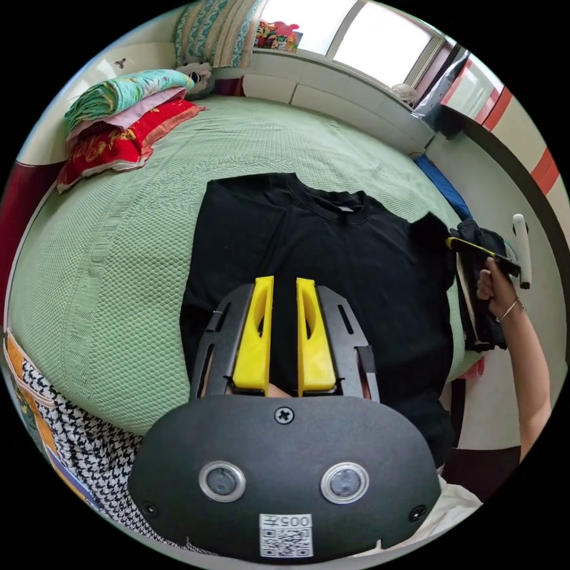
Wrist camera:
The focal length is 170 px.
[request] Compute the depth of the surface at (227, 199) in camera coordinates.
(1) 36.5 centimetres (2) 80.1 centimetres (3) 54.1 centimetres (4) 24.6 centimetres
[reply] (4) 24.6 centimetres
[request] Which is the more faraway one, the surface at (359, 338) or the surface at (192, 263)?
(1) the surface at (359, 338) (2) the surface at (192, 263)
[reply] (2) the surface at (192, 263)
[request] Which one is closer up, the surface at (297, 193) or the surface at (378, 160)?
(1) the surface at (297, 193) (2) the surface at (378, 160)
[reply] (1) the surface at (297, 193)
[request] For this image, determine the depth of the surface at (318, 233).
(1) 10.5 centimetres (2) 27.8 centimetres (3) 17.1 centimetres
[reply] (2) 27.8 centimetres
[request] What's the distance to the surface at (428, 309) from the camera position?
(1) 18.1 centimetres (2) 29.0 centimetres
[reply] (2) 29.0 centimetres
